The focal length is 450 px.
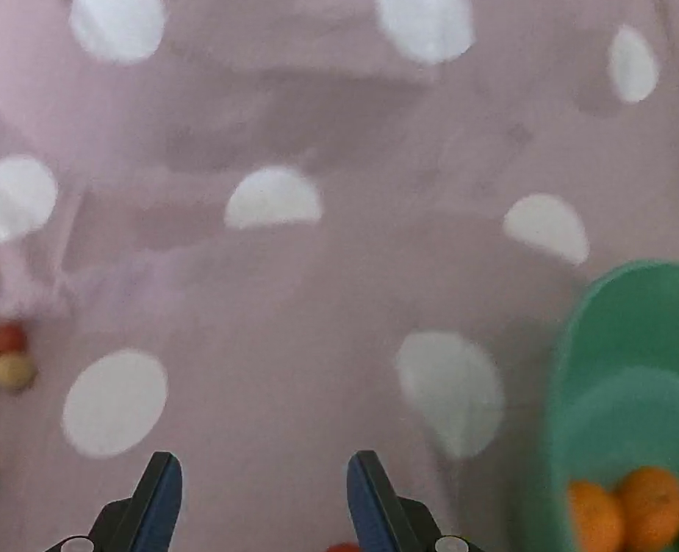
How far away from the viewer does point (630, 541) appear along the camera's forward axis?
14.2cm

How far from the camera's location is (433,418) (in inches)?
7.43

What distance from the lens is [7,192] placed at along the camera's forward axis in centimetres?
27.0

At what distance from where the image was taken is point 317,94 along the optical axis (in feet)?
0.943

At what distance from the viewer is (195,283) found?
26.8 centimetres

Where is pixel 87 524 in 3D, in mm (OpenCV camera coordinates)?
(-123, 122, 175)

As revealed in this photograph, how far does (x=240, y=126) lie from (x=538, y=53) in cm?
22.5

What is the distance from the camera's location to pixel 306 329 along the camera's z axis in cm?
24.7

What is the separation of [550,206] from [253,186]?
0.738 feet

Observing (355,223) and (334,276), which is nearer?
(334,276)

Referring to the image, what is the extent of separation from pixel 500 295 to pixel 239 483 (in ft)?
0.579

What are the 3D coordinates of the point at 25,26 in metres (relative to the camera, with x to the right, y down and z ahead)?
(-0.206, -0.189, 0.228)

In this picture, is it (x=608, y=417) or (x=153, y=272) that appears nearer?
(x=608, y=417)

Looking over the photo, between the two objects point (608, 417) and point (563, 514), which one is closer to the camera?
point (563, 514)

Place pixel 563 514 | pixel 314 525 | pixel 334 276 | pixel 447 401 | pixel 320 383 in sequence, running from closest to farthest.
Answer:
1. pixel 563 514
2. pixel 314 525
3. pixel 447 401
4. pixel 320 383
5. pixel 334 276

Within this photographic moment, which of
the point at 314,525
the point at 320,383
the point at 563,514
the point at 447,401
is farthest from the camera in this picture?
the point at 320,383

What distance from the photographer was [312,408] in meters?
0.220

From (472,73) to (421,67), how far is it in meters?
0.038

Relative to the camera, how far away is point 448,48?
0.903ft

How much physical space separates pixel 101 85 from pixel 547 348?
0.326 m

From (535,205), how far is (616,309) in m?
0.157

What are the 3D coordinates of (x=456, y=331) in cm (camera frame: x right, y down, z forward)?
(6.4, 2.8, 23.8)

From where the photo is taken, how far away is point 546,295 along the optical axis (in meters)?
0.260
